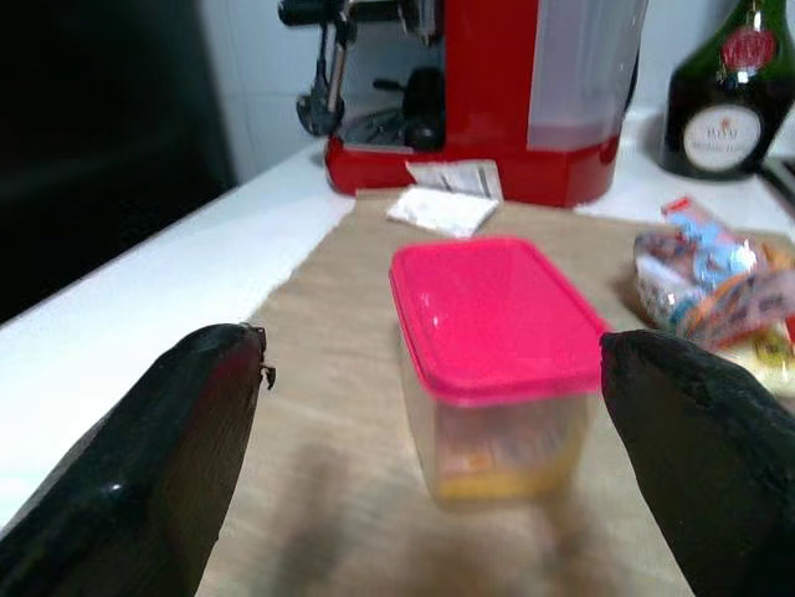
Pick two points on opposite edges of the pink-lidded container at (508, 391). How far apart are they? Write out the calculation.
Real span ≈ 10.1 cm
Edge pixels: (489, 237), (522, 497)
Span in the image = √((522 − 489)² + (497 − 237)²) = 262 px
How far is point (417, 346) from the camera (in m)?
0.155
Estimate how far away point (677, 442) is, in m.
0.075
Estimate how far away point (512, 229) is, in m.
0.377
